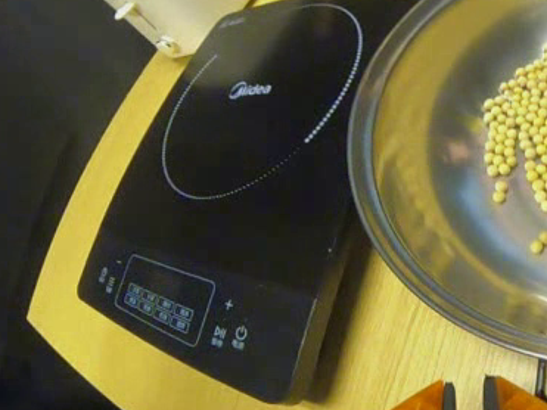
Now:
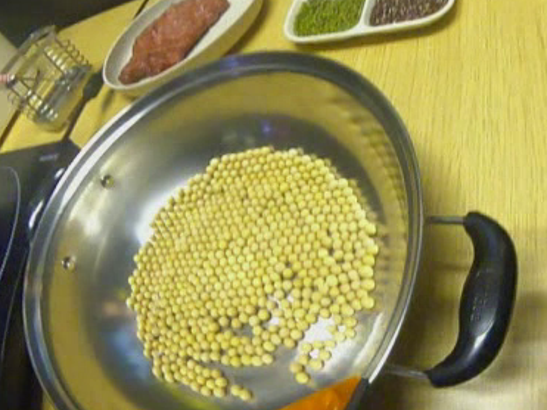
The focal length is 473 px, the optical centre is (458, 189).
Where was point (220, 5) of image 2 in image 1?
out of view
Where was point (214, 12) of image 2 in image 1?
out of view
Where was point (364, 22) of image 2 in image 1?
out of view
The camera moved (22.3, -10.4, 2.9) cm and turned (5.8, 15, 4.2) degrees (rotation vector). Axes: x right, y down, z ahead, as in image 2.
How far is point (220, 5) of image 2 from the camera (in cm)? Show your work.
In image 1: out of view, so can't triangulate
Estimated depth ≈ 44.1 cm
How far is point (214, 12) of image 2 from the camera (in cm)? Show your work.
In image 1: out of view, so can't triangulate
Estimated depth ≈ 43.3 cm
